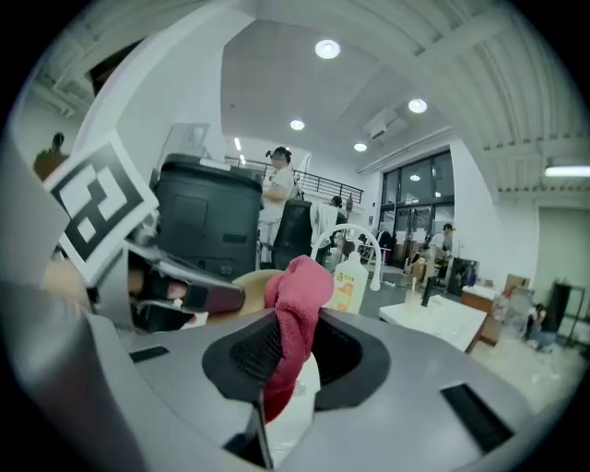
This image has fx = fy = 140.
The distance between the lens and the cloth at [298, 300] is 0.3 feet.
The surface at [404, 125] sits 11.0 feet from the camera.
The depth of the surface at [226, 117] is 13.0 feet.
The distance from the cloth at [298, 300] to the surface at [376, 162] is 23.3 feet.
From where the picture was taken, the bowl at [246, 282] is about 0.5 feet away.
